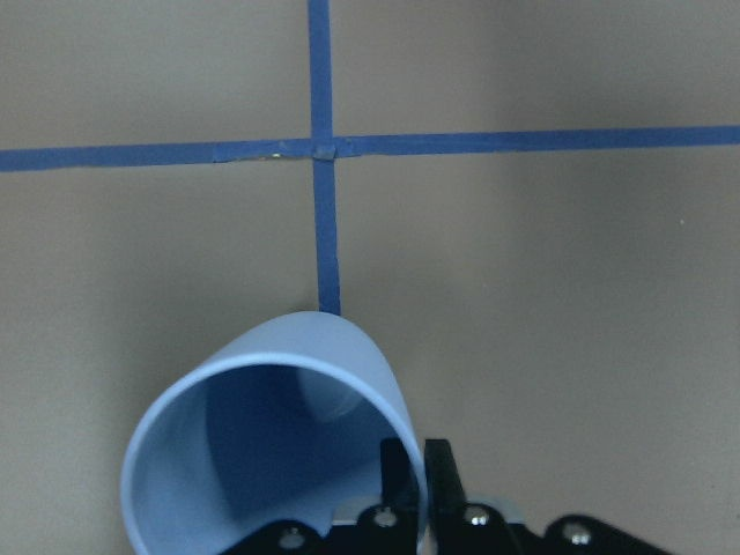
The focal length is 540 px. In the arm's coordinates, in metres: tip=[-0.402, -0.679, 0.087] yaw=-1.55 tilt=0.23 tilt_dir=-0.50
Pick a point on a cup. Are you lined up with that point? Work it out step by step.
Cup: at (268, 434)
Where the gripper would land: (390, 435)
Error right in the picture ~ -0.049 m
Error up in the picture ~ 0.001 m
Picture right, in the arm's axes = (cos(yaw), sin(yaw)) = (cos(-1.55), sin(-1.55)) = (0.021, -1.000)
Picture up, in the arm's axes = (-sin(yaw), cos(yaw)) = (1.000, 0.021)
Move = error right * picture right + error up * picture up = -0.049 * (0.021, -1.000) + 0.001 * (1.000, 0.021) = (0.000, 0.049) m
Goal = tip + move = (-0.402, -0.679) + (0.000, 0.049) = (-0.402, -0.630) m
Distance to move = sqrt(0.000**2 + 0.049**2) = 0.049 m
Lined up (within 0.02 m)? 0.049 >= 0.02, so no
